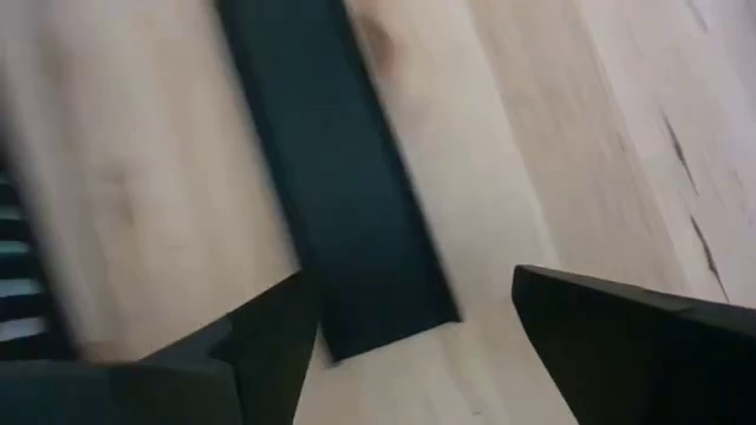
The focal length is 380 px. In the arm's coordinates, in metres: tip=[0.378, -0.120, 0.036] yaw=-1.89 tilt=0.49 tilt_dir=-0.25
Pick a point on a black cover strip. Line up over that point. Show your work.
Black cover strip: pixel (363, 246)
Spot straight below the gripper: (410, 275)
Error right in the image: about -0.019 m
Error up in the image: about 0.012 m
Image right, in the arm's axes = (cos(yaw), sin(yaw)) = (cos(-1.89), sin(-1.89)) = (-0.314, -0.949)
Image up, in the arm's axes = (-sin(yaw), cos(yaw)) = (0.949, -0.314)
Move = error right * image right + error up * image up = -0.019 * (-0.314, -0.949) + 0.012 * (0.949, -0.314) = (0.017, 0.014) m
New position = tip + move = (0.378, -0.120) + (0.017, 0.014) = (0.395, -0.106) m
Distance to move = sqrt(0.017^2 + 0.014^2) = 0.022 m
Lined up before moving (within 0.02 m)? 0.022 >= 0.02, so no
